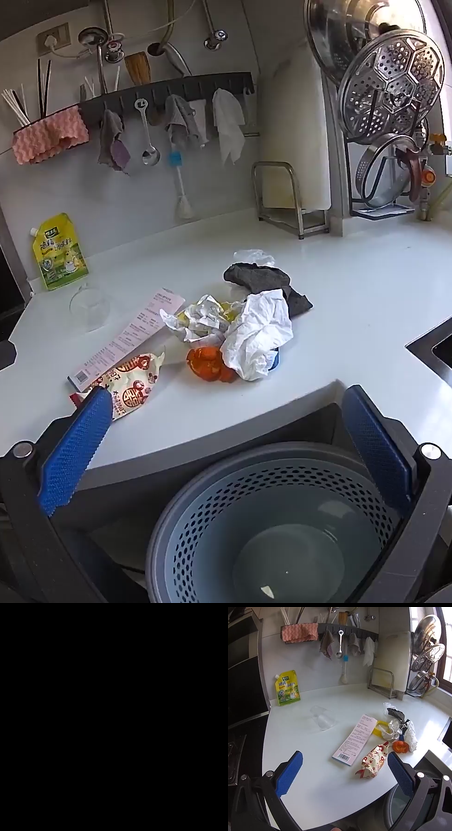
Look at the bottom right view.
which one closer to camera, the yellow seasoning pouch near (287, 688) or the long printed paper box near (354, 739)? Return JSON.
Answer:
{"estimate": "long printed paper box"}
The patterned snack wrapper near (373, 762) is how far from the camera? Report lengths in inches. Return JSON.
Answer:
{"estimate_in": 8.3}
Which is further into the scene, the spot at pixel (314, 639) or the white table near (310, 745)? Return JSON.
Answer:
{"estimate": "spot at pixel (314, 639)"}
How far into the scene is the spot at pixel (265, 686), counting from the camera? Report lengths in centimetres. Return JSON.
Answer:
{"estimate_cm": 43.5}
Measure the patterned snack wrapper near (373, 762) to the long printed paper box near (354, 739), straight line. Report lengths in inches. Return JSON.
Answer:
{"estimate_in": 3.6}
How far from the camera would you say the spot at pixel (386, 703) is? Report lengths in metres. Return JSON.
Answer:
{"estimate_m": 0.408}
